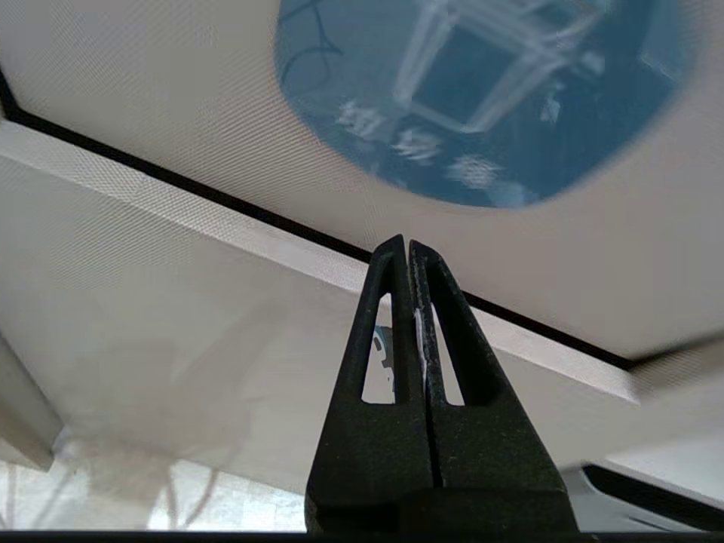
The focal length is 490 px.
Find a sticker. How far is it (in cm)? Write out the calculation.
Position in the image: (484, 90)
Endpoints: (287, 104), (668, 104)
Apparent size = 668 − 287 = 381 px
Actual size ≈ 9.2 cm
Depth = focal length × actual size ÷ apparent size = 490 × 9.2 ÷ 381 = 11.8 cm
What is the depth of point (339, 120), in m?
0.132
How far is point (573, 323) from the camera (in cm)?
20.3
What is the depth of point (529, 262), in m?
0.173
